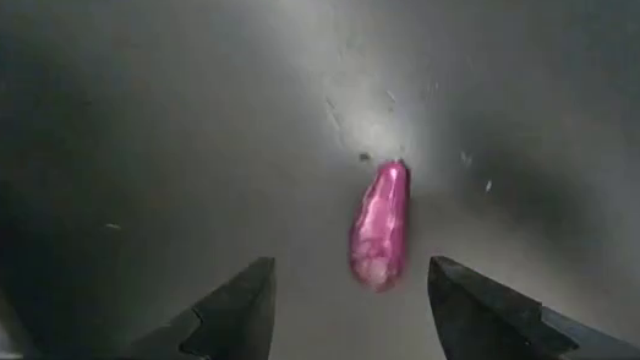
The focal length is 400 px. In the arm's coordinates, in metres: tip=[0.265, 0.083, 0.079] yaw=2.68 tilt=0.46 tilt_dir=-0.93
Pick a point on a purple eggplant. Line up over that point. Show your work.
Purple eggplant: at (378, 224)
Where the gripper would land: (419, 227)
Offset right in the picture ≈ -0.013 m
Offset up in the picture ≈ 0.004 m
Picture right, in the arm's axes = (cos(yaw), sin(yaw)) = (cos(2.68), sin(2.68)) = (-0.895, 0.445)
Picture up, in the arm's axes = (-sin(yaw), cos(yaw)) = (-0.445, -0.895)
Move = offset right × picture right + offset up × picture up = -0.013 × (-0.895, 0.445) + 0.004 × (-0.445, -0.895) = (0.010, -0.009) m
Target = tip + move = (0.265, 0.083) + (0.010, -0.009) = (0.275, 0.074) m
Distance to move = √(0.010² + (-0.009)²) = 0.013 m
Already lined up (within 0.02 m)? 0.013 < 0.02, so yes
